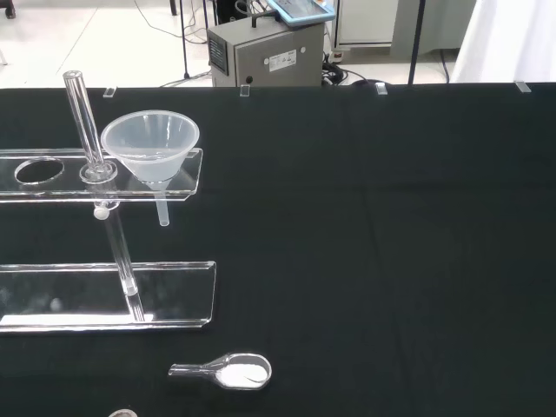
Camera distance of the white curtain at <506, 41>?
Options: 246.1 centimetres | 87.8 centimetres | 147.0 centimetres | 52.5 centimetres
147.0 centimetres
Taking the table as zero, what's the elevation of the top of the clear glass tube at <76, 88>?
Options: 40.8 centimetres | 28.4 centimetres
28.4 centimetres
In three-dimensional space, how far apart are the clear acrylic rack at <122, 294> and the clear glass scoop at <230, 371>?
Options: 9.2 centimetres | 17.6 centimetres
17.6 centimetres
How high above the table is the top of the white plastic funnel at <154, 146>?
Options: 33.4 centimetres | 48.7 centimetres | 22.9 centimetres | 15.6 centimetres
22.9 centimetres
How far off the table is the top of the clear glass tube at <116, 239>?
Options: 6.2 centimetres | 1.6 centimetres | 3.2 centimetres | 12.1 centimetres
12.1 centimetres
